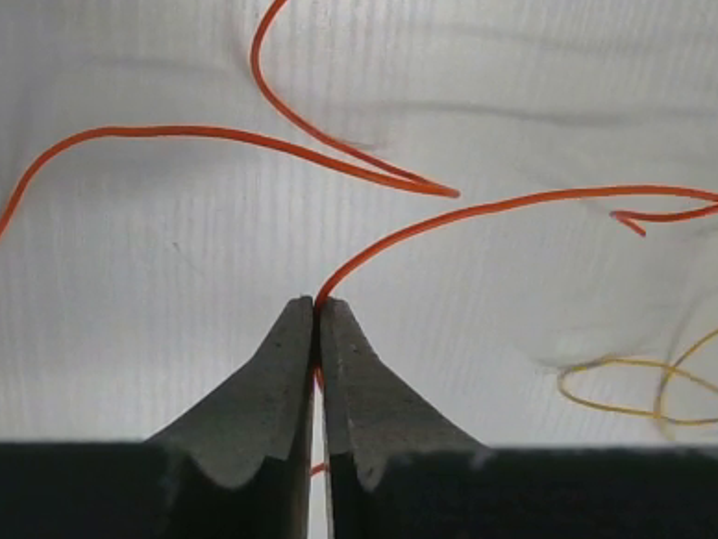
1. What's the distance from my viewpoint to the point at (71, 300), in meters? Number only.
0.189
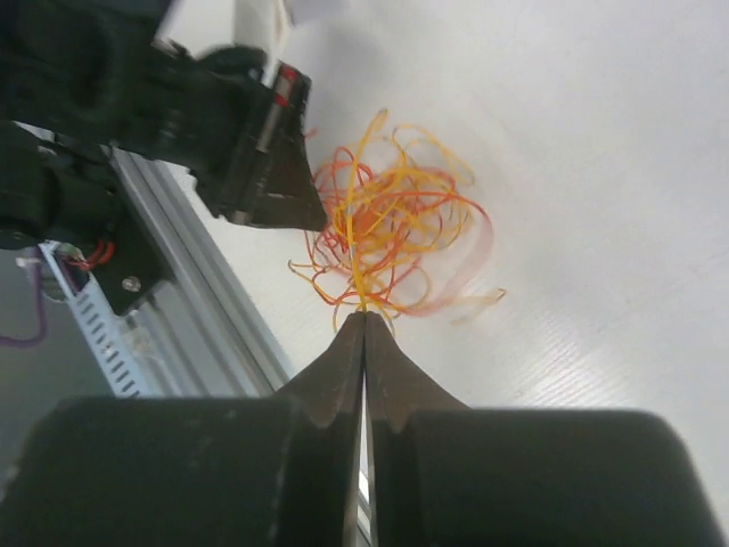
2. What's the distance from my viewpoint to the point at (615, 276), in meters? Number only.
0.298
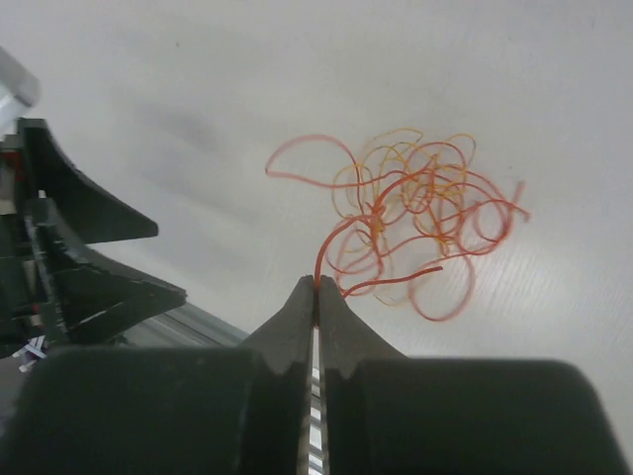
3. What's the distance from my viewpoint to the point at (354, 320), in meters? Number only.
0.099
